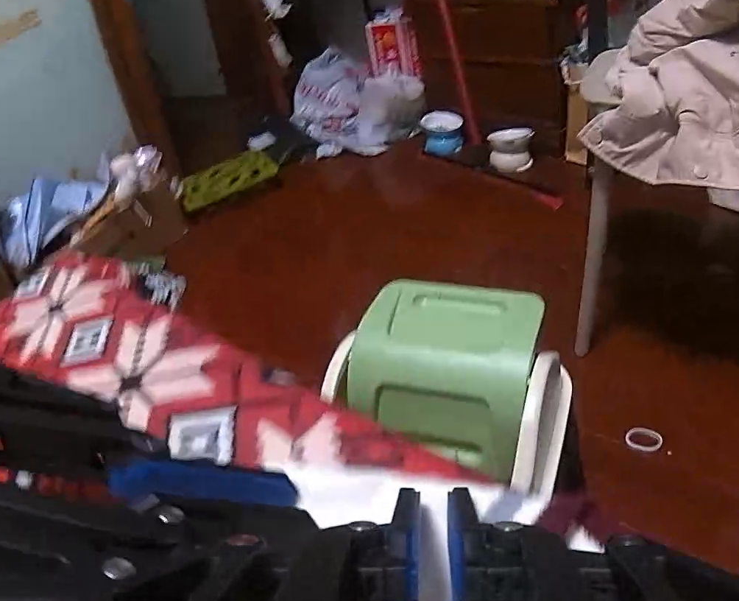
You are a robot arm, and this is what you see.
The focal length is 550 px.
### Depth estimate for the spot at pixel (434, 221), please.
Roughly 131.1 cm

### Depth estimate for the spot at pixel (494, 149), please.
Roughly 142.3 cm

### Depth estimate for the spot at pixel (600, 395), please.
Roughly 78.4 cm

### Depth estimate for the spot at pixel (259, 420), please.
Roughly 22.0 cm

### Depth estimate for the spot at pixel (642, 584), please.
Roughly 5.9 cm

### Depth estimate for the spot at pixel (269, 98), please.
Roughly 202.0 cm

